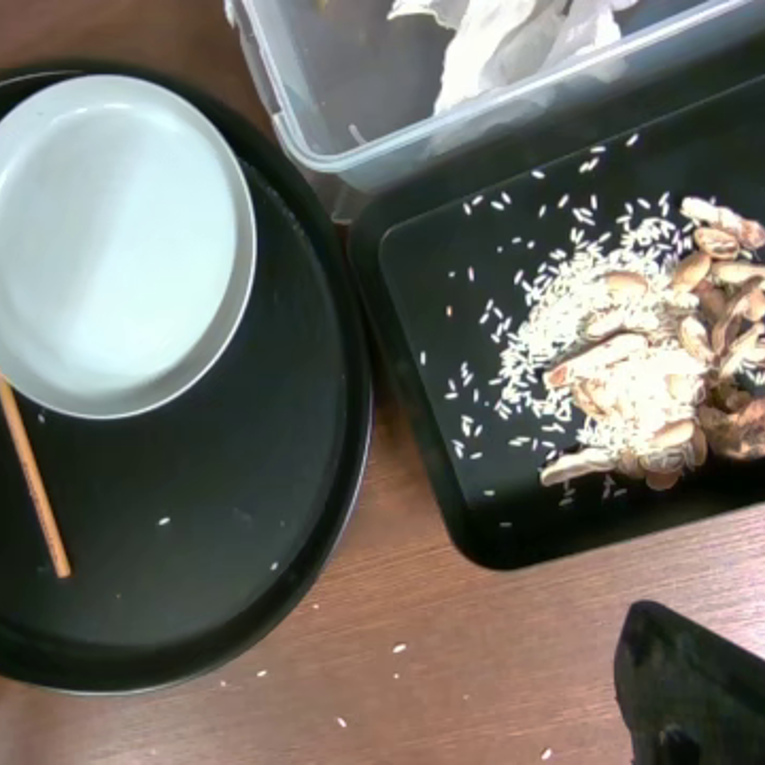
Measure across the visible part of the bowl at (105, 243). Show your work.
Real size ≈ 18.7 cm
Edge pixels: (104, 77), (104, 417)
Size in the image = 417 − 77 = 340 px
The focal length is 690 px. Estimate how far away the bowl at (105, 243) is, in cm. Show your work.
Depth = focal length × real size / size in the image = 690 × 18.7 / 340 = 38.0 cm
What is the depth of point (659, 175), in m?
0.332
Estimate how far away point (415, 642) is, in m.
0.375
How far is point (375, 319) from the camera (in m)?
0.357
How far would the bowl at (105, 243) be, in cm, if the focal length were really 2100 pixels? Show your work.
Depth = focal length × real size / size in the image = 2100 × 18.7 / 340 = 115.5 cm
